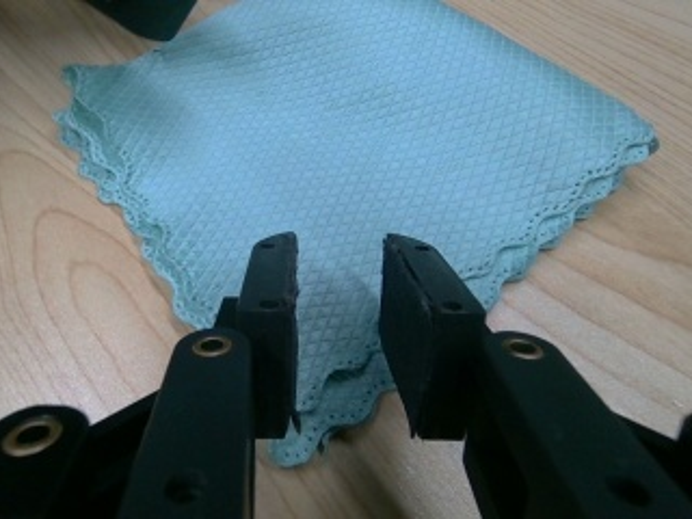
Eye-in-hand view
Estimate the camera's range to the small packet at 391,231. Not in this picture
